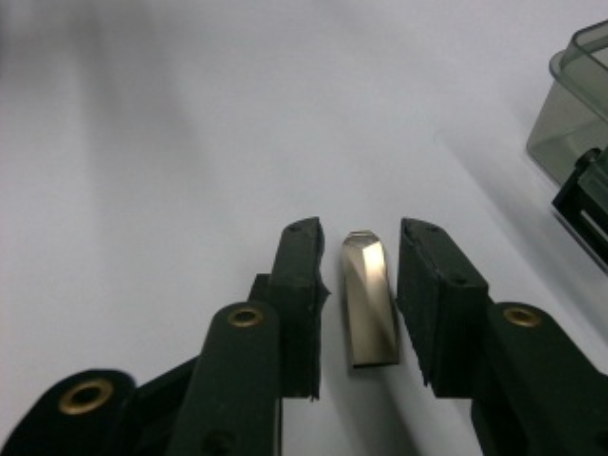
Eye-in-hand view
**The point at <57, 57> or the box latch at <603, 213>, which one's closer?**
The box latch at <603, 213>

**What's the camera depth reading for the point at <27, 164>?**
16.0 cm

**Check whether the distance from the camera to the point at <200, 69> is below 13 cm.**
No

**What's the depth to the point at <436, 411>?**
9.8 cm

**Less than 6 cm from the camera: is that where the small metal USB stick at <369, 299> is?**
No

